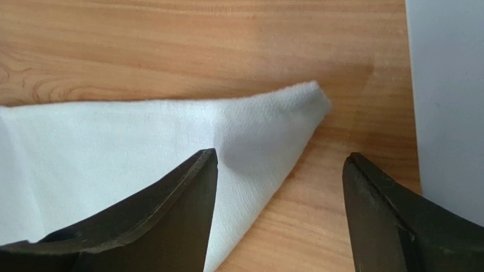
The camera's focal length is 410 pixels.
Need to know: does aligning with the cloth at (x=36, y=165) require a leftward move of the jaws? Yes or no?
yes
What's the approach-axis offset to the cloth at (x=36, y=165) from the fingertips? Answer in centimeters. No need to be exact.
approximately 7 cm
